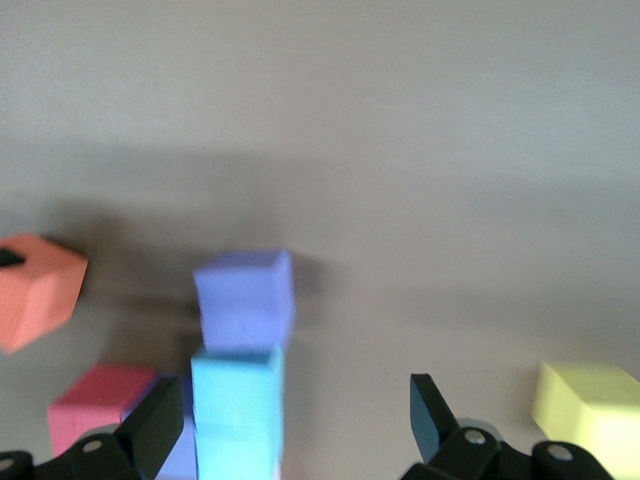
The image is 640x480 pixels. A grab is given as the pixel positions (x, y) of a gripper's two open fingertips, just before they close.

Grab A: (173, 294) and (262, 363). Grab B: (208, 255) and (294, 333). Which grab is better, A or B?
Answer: B

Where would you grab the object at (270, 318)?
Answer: [[196, 299], [303, 290]]

